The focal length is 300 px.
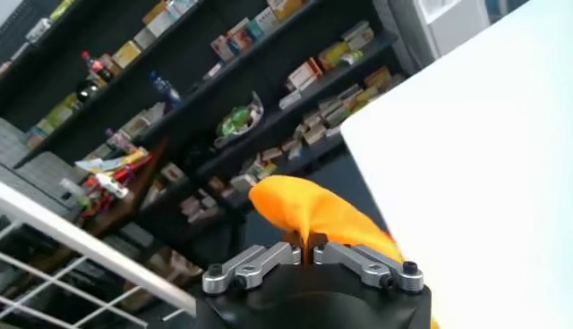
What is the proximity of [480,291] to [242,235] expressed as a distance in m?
1.808

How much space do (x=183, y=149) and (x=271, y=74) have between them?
30.26 inches

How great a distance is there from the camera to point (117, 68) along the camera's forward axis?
154.9 cm

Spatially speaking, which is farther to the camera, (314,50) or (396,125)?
(314,50)

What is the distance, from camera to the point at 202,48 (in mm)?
1672

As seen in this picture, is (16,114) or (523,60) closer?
(523,60)

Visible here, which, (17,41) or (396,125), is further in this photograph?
(17,41)

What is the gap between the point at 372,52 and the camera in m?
1.517

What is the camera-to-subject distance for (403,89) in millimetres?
547

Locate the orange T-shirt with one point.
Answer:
(313, 213)

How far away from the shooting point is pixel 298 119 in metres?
1.986

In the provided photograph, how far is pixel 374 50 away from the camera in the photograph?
152.1 centimetres

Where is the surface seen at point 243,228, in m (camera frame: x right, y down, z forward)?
(-0.318, 0.421, 2.027)

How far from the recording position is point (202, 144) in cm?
188.1

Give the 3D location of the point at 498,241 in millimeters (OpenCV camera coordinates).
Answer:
(207, 74, 288)

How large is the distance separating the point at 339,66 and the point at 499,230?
1479 millimetres

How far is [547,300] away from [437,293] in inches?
3.30

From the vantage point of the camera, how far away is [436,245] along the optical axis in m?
0.322
